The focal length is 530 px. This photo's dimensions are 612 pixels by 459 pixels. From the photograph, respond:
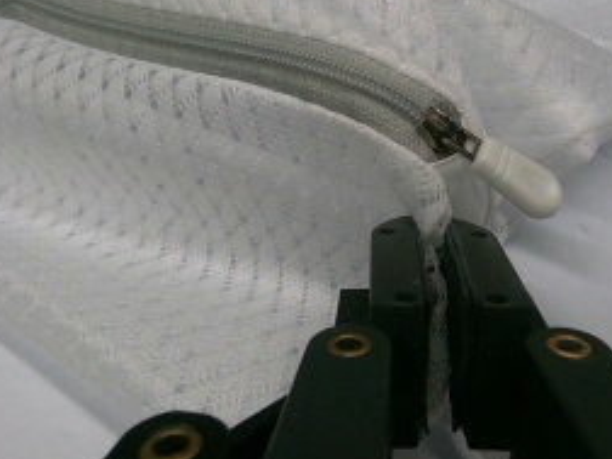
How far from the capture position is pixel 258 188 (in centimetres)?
13.9

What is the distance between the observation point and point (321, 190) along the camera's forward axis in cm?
13.0

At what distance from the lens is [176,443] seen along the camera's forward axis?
0.204 feet

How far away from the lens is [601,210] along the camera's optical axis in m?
0.143

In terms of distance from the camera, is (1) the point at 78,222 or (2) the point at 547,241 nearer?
(2) the point at 547,241

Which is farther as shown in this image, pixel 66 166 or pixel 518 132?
pixel 66 166

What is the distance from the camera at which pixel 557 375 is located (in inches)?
2.38

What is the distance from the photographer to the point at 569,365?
0.203 ft

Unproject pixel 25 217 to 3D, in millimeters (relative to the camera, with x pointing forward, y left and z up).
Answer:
(173, 84, 3)

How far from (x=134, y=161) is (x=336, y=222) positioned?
0.063 metres

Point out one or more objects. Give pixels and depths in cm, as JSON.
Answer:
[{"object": "zipper slider", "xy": [450, 134], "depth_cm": 11.5}]

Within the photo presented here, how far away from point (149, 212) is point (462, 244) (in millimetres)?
96

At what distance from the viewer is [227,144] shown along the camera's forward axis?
14.1cm

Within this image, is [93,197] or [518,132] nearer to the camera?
[518,132]

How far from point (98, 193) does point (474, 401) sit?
0.128 meters

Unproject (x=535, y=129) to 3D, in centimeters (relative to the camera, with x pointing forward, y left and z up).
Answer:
(13.6, -6.2, 2.7)

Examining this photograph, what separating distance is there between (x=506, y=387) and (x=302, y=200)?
7.3cm

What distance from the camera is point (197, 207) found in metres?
0.149
